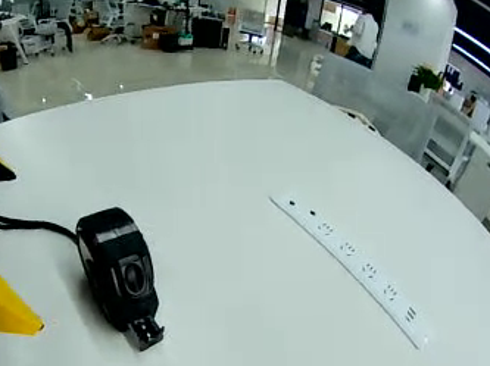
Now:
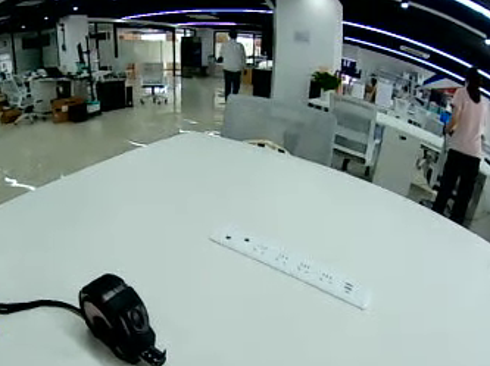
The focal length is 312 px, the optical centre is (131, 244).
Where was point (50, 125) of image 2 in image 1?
[138, 50]
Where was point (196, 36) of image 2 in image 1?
out of view
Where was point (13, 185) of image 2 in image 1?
[86, 99]
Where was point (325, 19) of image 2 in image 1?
[438, 18]
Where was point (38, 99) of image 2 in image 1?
[130, 22]
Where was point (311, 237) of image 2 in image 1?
[385, 235]
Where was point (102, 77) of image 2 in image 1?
[199, 13]
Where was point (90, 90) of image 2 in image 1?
[185, 23]
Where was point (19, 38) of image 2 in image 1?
out of view
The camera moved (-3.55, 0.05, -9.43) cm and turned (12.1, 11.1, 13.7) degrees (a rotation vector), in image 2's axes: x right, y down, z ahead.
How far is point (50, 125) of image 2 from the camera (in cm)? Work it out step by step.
Match in image 1: (138, 50)
Lens distortion: too large to triangulate
Estimated depth ≈ 439.0 cm
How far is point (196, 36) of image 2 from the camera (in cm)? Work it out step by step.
Match in image 1: out of view, so can't triangulate
Estimated depth ≈ 496.5 cm
